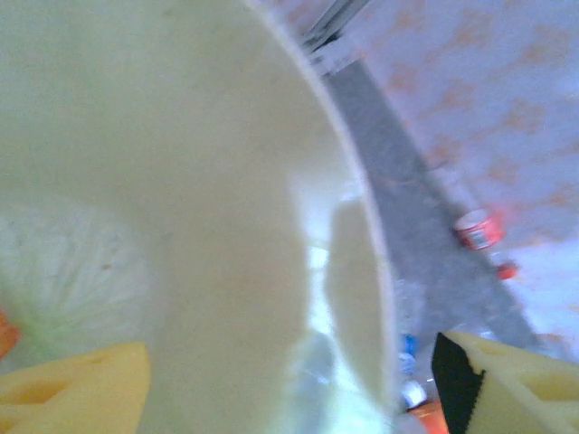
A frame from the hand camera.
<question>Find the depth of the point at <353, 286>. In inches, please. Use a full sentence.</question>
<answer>The depth of the point at <353, 286> is 5.6 in.</answer>
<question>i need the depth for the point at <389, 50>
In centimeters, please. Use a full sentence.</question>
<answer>From the viewpoint of this photo, the point at <389, 50> is 58.0 cm away.</answer>
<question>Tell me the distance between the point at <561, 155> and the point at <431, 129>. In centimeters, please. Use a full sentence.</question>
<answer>The 3D distance between the point at <561, 155> and the point at <431, 129> comes to 19.0 cm.</answer>
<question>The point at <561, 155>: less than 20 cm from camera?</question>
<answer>no</answer>
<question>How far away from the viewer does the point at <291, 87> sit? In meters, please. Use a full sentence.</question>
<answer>From the viewpoint of this photo, the point at <291, 87> is 0.141 m away.</answer>
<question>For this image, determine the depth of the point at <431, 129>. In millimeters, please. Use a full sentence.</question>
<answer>The point at <431, 129> appears at a camera distance of 611 mm.</answer>
